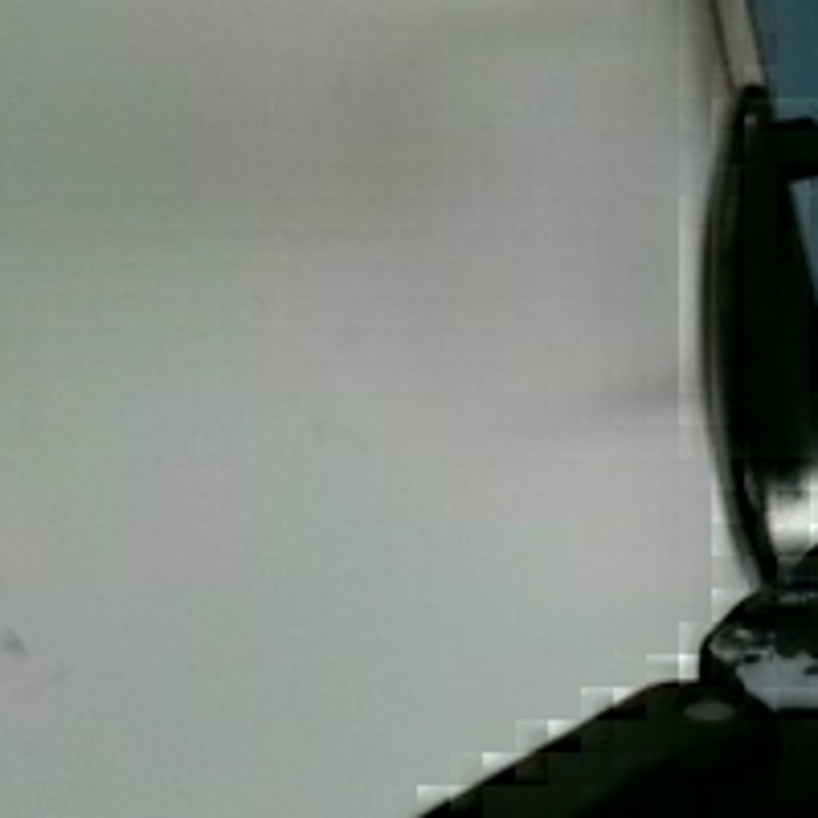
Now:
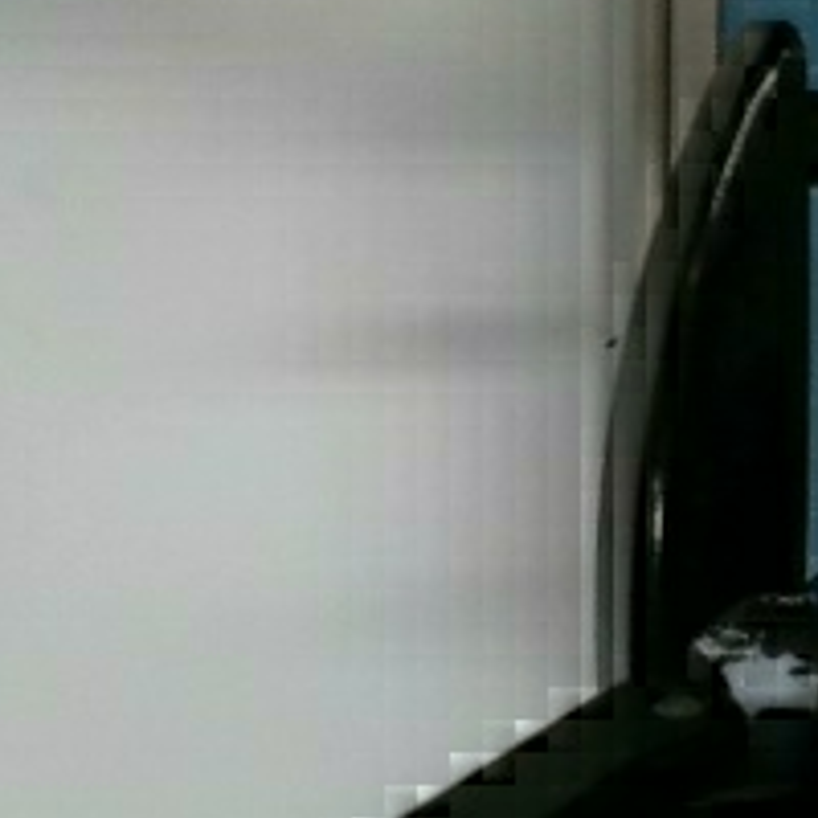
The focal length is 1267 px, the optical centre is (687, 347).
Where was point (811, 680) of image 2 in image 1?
on the gripper
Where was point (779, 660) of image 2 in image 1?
on the gripper
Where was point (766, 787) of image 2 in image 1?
on the gripper
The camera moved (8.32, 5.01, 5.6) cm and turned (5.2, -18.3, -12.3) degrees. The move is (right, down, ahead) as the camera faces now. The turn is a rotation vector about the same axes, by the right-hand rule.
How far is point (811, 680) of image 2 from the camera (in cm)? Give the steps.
Same point in image 1: it moves with the camera, so can't triangulate
Depth by eye ≈ 11.4 cm
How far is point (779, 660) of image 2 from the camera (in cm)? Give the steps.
Same point in image 1: it moves with the camera, so can't triangulate
Depth by eye ≈ 11.9 cm
